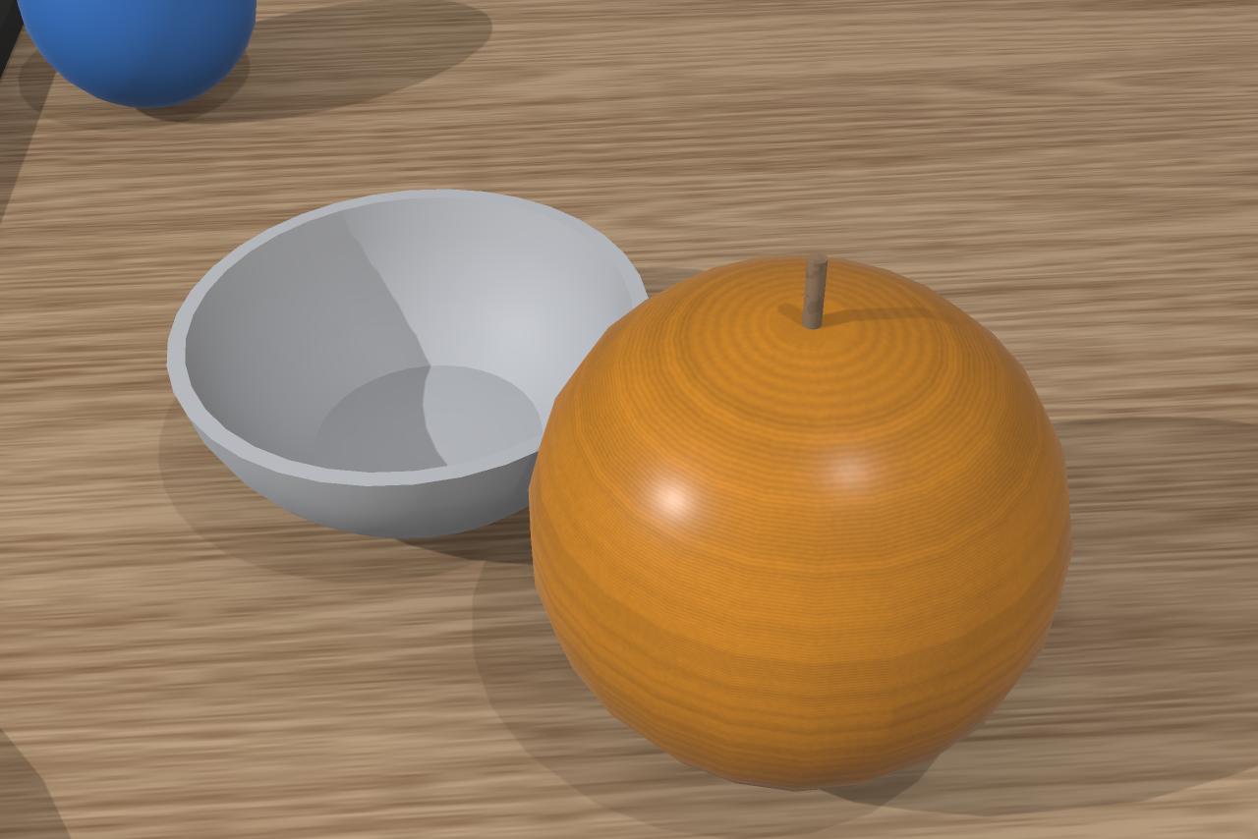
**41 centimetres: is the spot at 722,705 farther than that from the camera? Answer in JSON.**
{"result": false}

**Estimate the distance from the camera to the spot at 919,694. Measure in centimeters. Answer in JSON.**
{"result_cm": 17.5}

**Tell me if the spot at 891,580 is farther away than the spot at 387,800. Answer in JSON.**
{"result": false}

